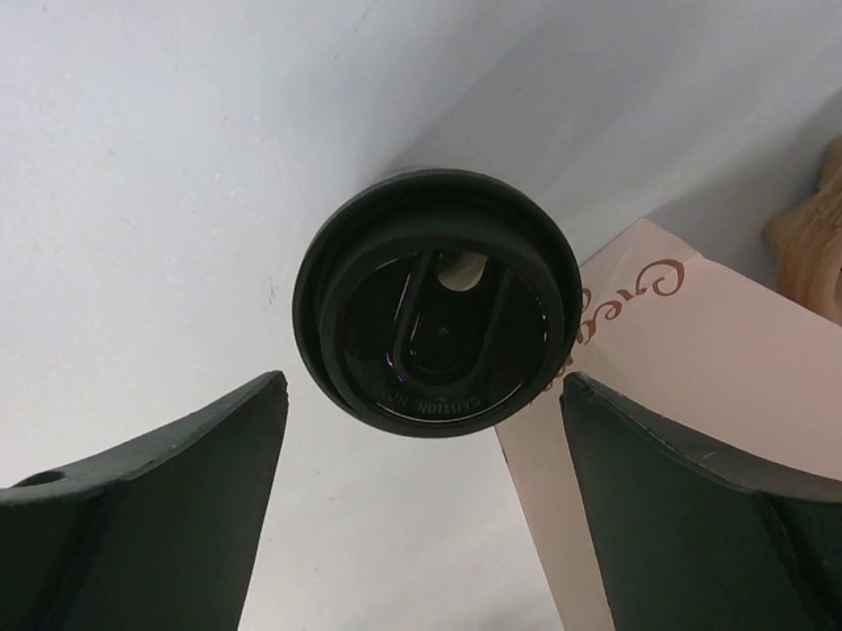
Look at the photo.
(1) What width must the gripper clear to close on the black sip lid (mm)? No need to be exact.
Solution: 84
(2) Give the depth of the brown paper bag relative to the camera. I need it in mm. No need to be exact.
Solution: 174
